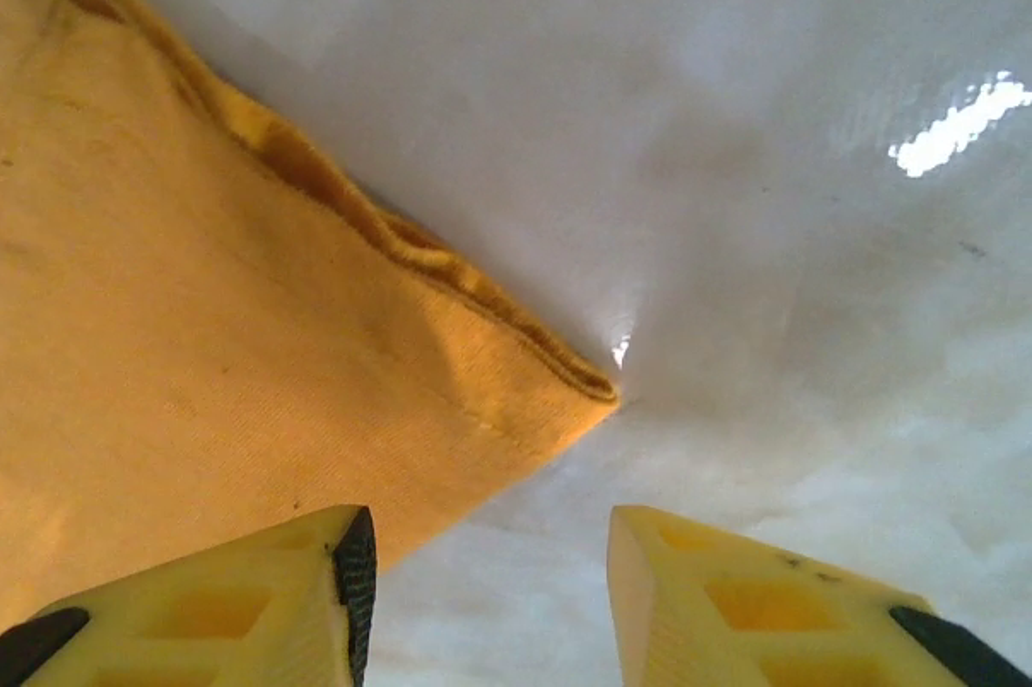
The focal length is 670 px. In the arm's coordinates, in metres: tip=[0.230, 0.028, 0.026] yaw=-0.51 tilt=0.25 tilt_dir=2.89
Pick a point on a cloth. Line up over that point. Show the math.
Cloth: pixel (199, 346)
Where the gripper would land: (514, 455)
Error right in the picture ≈ -0.053 m
Error up in the picture ≈ 0.014 m
Picture right, in the arm's axes = (cos(yaw), sin(yaw)) = (cos(-0.51), sin(-0.51)) = (0.873, -0.488)
Picture up, in the arm's axes = (-sin(yaw), cos(yaw)) = (0.488, 0.873)
Move = error right × picture right + error up × picture up = -0.053 × (0.873, -0.488) + 0.014 × (0.488, 0.873) = (-0.039, 0.038) m
Goal = tip + move = (0.230, 0.028) + (-0.039, 0.038) = (0.191, 0.066) m
Length of the move = √((-0.039)² + 0.038²) = 0.054 m
Lined up to begin with (within 0.02 m)? 0.054 ≥ 0.02, so no
